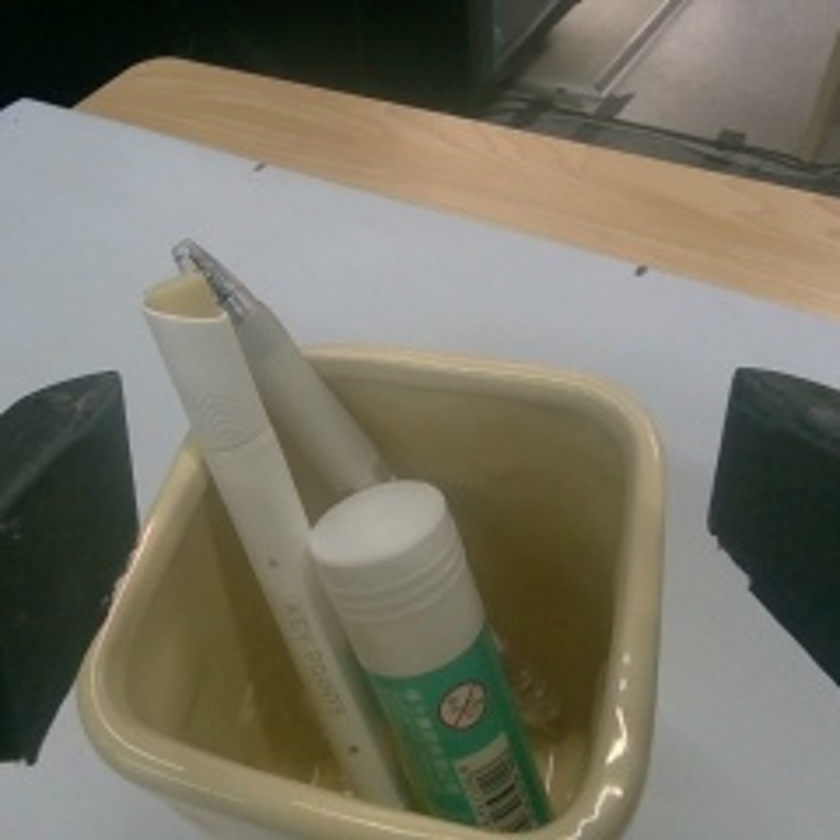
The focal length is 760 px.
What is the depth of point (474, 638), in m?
0.136
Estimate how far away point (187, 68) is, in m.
0.517
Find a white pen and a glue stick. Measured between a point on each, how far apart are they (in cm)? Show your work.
White pen: pixel (232, 435), depth ≈ 12.7 cm
Glue stick: pixel (383, 537), depth ≈ 12.9 cm
Gap in the image plane ≈ 3.0 cm
Depth gap = 12.9 - 12.7 = 0.2 cm
Total distance = √(gap in the image plane² + depth gap²) = √(3.0² + 0.2²) = 3.0 cm
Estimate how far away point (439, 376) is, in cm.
14.0
